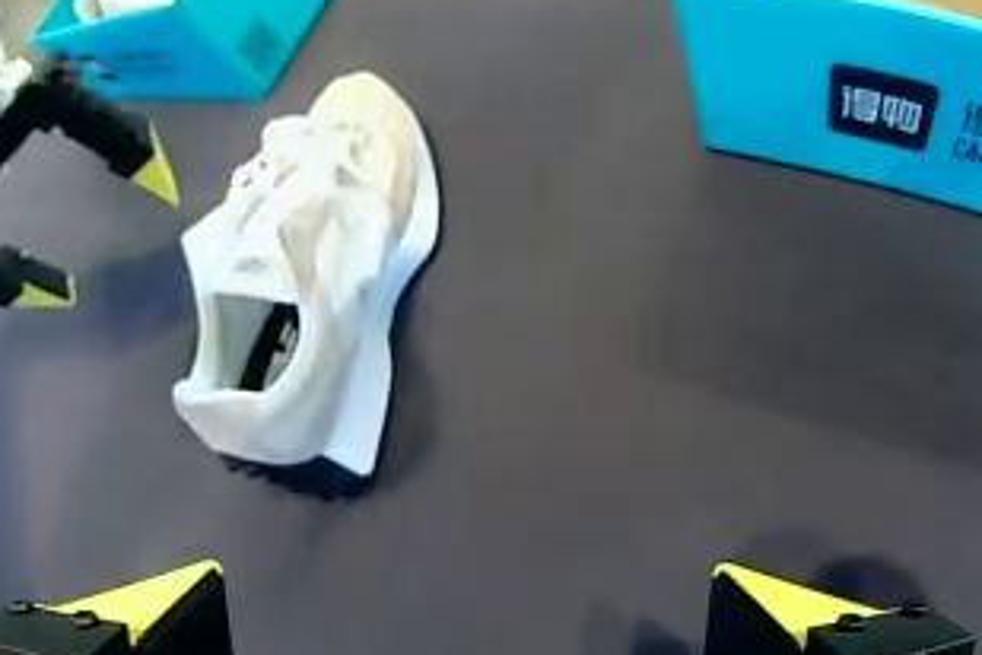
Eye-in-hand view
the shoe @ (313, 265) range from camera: 360 millimeters
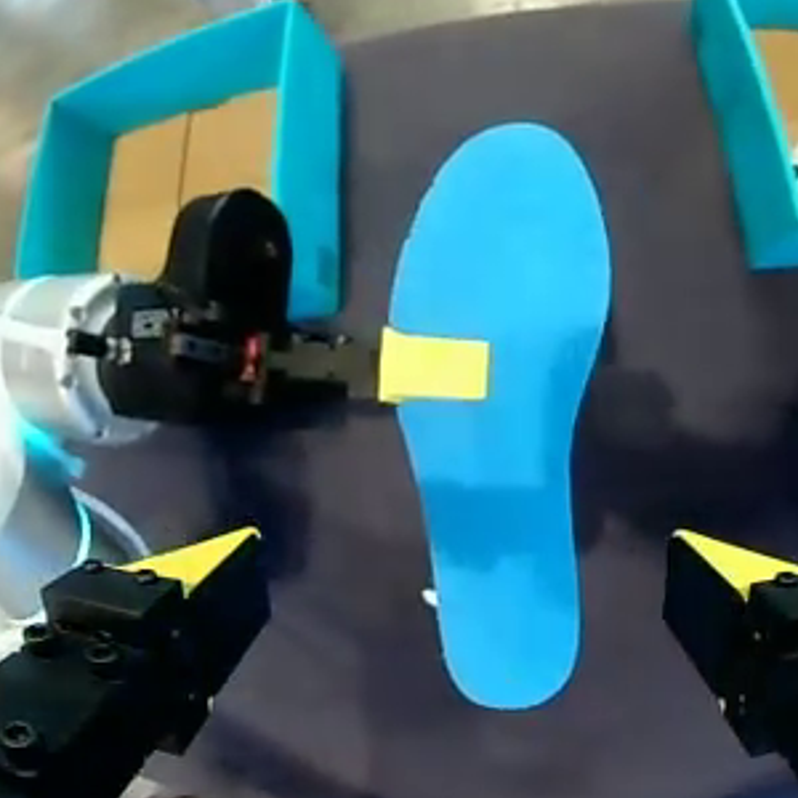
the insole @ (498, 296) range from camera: 221 millimeters
